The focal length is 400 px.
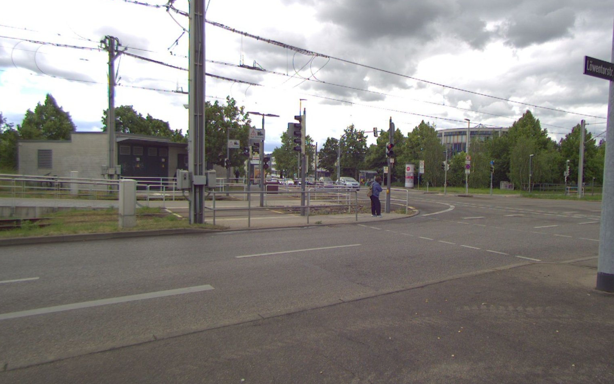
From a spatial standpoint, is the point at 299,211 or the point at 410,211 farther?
the point at 410,211

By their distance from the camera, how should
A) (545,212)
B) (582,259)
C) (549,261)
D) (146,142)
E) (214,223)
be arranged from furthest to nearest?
1. (146,142)
2. (545,212)
3. (214,223)
4. (582,259)
5. (549,261)

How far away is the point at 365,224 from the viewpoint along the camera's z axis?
12.1m

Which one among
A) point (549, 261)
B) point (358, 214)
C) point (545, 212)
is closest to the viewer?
point (549, 261)

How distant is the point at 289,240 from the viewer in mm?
9016

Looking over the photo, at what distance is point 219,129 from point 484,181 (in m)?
40.1

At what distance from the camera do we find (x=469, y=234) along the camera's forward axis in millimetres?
10222

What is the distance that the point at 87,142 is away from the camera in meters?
27.7

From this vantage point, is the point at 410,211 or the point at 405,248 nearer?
the point at 405,248

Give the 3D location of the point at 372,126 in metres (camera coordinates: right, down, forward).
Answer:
(6.89, -6.58, 41.47)

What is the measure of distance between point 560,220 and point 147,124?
49.1 metres

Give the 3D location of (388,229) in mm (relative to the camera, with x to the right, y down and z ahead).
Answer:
(2288, 1006, 11054)

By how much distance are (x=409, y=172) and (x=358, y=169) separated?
11.7 meters

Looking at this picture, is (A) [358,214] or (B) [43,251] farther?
(A) [358,214]

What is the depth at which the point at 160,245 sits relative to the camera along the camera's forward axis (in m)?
8.29

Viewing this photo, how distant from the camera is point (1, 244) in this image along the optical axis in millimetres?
8240

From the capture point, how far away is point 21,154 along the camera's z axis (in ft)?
97.2

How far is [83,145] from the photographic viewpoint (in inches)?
1093

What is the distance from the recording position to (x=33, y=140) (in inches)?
1149

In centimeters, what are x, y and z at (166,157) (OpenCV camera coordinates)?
(-1125, -268, 3230)

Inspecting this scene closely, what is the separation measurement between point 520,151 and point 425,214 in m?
46.6

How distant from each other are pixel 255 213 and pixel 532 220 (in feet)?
32.6

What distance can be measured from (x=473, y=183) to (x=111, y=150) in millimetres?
47123
